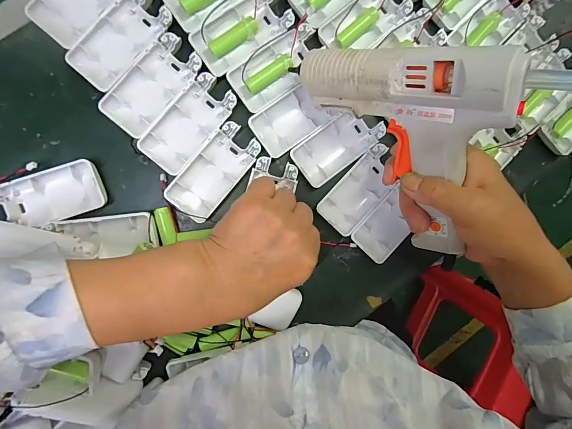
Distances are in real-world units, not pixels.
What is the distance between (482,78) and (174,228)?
0.919ft

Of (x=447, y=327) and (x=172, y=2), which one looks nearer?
(x=172, y=2)

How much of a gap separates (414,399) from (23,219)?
375mm

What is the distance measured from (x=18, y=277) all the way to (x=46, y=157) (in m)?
0.160

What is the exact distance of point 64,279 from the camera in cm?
21.6

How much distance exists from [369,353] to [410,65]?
23.1cm

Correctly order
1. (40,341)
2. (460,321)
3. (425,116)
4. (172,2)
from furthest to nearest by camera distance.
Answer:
(460,321), (172,2), (425,116), (40,341)

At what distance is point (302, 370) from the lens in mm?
268

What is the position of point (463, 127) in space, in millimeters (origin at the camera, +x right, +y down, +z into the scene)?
(125, -61, 224)

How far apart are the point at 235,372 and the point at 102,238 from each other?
0.182 metres

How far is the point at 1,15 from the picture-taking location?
12.37 inches

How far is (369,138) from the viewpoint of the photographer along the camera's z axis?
336 millimetres

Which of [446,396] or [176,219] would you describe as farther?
[176,219]

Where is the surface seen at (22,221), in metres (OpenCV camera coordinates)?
(-0.238, 0.007, 0.326)

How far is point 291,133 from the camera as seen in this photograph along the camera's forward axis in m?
0.341

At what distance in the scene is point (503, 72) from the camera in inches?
7.42

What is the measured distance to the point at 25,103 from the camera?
1.058 feet

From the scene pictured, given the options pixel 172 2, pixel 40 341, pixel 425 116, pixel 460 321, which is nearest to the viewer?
pixel 40 341

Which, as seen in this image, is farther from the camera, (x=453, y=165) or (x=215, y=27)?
(x=215, y=27)

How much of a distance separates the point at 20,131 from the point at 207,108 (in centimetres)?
16.7

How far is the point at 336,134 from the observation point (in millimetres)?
335

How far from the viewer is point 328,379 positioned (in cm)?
25.8

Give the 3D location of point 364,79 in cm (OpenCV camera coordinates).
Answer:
(6.0, -10.3, 25.1)
